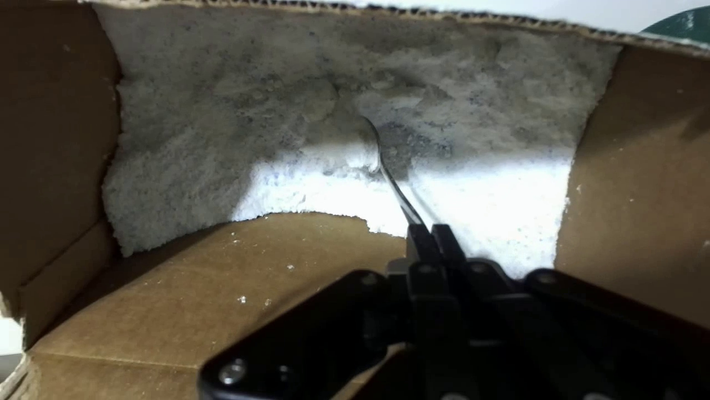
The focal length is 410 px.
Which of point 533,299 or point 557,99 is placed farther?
point 557,99

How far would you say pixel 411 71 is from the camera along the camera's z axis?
0.883ft

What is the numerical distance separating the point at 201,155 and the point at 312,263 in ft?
0.37

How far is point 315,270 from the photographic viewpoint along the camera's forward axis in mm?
271

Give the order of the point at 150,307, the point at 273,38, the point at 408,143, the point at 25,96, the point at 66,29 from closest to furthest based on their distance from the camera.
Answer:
the point at 25,96
the point at 66,29
the point at 150,307
the point at 273,38
the point at 408,143

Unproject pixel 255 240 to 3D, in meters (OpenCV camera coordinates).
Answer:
(-0.074, 0.027, 0.295)

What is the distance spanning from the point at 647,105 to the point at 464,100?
4.16 inches

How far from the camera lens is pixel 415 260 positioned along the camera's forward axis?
145 millimetres

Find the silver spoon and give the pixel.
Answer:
[401, 198]

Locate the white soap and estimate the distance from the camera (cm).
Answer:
(221,144), 30.2 cm

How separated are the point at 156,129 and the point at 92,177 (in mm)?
52

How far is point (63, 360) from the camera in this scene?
195 millimetres

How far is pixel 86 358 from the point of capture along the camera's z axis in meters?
0.20

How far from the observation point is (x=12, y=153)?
0.18 meters

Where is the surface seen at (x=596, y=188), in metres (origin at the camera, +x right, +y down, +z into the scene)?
(0.133, -0.008, 0.226)

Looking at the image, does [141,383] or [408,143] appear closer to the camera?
[141,383]

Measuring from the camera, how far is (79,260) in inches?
9.04

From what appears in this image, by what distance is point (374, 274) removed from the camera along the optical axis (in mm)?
123

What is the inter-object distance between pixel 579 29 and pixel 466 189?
179 mm
